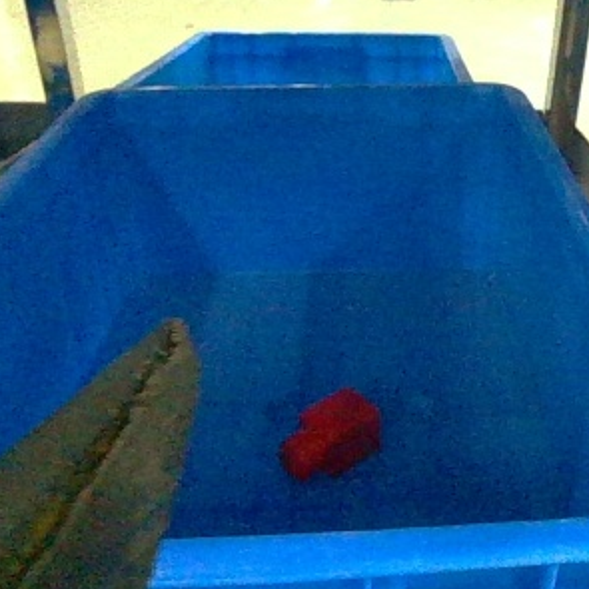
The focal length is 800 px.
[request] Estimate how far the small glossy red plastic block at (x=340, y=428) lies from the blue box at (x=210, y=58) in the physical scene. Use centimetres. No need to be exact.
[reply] about 67 cm
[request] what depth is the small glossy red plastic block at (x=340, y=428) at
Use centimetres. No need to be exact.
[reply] about 46 cm
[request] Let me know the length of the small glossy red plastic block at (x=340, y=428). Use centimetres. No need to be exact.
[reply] about 6 cm
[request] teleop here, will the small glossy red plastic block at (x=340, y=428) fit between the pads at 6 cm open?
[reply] yep
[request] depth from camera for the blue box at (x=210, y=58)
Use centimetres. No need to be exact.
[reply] about 102 cm
